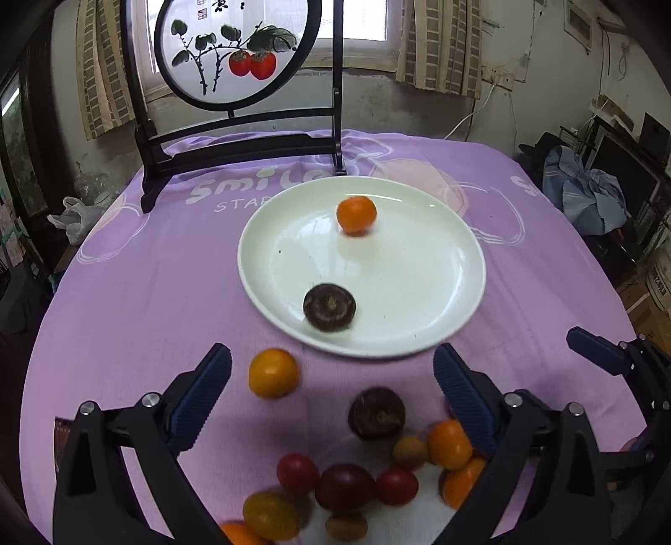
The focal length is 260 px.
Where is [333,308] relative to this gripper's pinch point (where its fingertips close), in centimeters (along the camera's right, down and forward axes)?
(0.2, -0.9, 7.7)

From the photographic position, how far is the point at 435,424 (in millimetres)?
169

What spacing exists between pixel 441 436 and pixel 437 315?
11.4cm

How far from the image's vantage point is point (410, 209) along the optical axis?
323 millimetres

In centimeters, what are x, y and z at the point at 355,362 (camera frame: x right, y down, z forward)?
(2.0, 7.2, 20.6)

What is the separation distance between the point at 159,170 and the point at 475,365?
56.7 cm

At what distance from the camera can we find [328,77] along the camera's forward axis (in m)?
0.77

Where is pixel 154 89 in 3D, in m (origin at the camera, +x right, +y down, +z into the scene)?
(-0.725, -0.770, 0.654)

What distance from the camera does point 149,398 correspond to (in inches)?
2.53

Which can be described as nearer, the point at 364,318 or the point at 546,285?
the point at 364,318

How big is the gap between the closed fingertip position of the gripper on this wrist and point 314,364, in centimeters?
8.5

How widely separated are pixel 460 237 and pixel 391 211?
3.84 inches

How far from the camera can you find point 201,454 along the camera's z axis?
0.15 m

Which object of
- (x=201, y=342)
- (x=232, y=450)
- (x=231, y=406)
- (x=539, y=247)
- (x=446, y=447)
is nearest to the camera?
(x=446, y=447)

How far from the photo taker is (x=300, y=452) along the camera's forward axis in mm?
158

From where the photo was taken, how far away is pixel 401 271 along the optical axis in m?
0.27

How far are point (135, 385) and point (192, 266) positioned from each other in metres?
0.15

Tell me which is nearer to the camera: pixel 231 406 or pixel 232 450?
pixel 232 450

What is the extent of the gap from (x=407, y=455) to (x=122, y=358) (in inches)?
10.88

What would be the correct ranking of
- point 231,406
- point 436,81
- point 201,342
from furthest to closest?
1. point 436,81
2. point 201,342
3. point 231,406

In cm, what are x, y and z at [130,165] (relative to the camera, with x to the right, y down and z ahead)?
(-95.9, -53.0, 86.3)

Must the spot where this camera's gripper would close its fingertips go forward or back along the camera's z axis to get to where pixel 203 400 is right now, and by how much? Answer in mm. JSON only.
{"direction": "back", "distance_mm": 49}

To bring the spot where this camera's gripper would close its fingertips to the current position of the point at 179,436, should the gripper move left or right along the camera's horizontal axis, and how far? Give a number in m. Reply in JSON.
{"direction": "left", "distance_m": 0.048}

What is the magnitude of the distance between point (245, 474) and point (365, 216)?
0.27 meters

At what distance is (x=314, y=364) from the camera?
0.20m

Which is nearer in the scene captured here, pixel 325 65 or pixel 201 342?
pixel 201 342

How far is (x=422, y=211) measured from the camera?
0.32 meters
